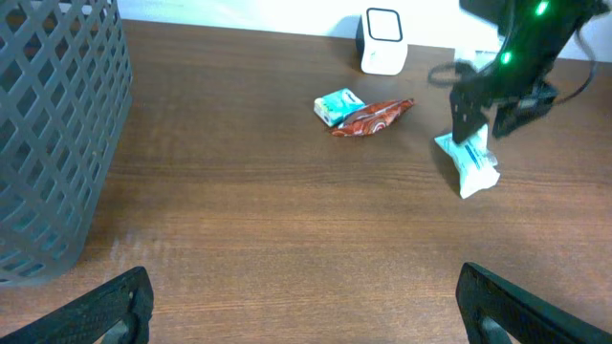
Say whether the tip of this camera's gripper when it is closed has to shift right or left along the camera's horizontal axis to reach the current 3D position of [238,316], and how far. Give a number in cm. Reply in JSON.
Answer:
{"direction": "left", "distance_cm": 7.3}

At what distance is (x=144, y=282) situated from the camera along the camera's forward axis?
0.311ft

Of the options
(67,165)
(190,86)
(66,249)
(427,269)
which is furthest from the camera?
(190,86)

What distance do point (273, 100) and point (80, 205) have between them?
33.7 centimetres

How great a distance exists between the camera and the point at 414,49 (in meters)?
0.74

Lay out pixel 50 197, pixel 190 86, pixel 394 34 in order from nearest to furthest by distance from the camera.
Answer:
pixel 50 197 → pixel 190 86 → pixel 394 34

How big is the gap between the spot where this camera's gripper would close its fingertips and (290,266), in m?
0.29

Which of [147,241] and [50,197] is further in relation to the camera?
[147,241]

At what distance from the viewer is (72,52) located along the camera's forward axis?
289mm

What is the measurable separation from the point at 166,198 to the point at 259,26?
469mm

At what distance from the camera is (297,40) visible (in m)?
0.69

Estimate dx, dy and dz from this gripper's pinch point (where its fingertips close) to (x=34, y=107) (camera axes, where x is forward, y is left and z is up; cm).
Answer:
(14.4, 21.1, 8.4)

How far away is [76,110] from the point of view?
302mm

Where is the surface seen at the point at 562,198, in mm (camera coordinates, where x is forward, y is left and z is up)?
(508, -424, -43)

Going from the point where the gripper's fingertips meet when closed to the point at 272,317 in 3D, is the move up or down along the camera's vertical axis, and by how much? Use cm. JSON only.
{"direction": "down", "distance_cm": 12.6}

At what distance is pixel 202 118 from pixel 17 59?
0.29 m

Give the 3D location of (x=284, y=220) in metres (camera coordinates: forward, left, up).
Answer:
(0.415, 0.030, -0.064)

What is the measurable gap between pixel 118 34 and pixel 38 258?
0.29m

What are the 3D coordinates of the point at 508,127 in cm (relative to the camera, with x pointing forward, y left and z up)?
(45.0, -29.5, 6.6)

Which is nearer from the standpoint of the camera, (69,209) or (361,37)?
(69,209)

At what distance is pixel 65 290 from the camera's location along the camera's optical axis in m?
0.33

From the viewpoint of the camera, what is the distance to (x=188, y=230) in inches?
15.24

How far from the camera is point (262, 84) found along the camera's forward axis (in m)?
0.58

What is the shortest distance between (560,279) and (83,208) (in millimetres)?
603

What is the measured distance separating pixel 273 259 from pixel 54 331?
0.33 metres

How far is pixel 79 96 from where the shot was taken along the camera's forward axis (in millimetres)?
312
